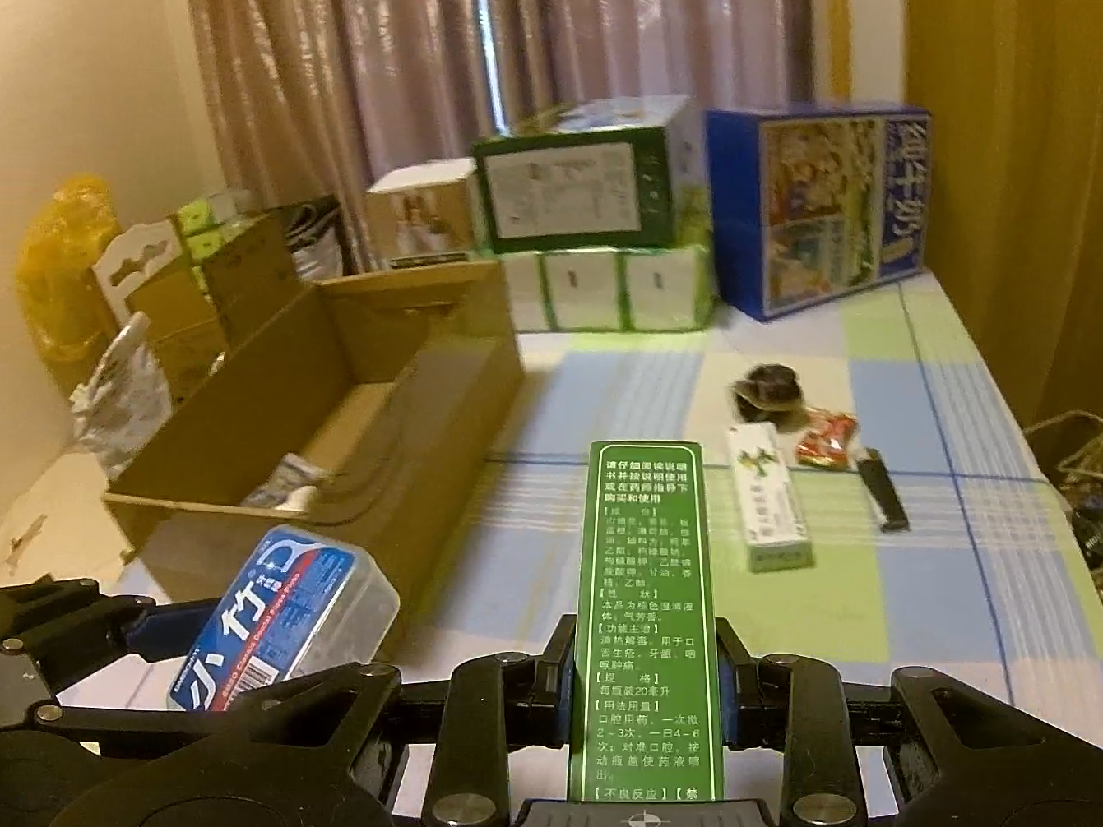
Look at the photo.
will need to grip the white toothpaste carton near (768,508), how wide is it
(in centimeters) 4.2 cm
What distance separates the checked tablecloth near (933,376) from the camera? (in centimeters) 56.6 cm
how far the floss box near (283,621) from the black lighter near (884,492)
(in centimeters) 40.5 cm
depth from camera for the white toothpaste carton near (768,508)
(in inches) 16.4 in
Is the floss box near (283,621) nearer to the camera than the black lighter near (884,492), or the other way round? The floss box
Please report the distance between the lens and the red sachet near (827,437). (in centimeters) 48.5 cm
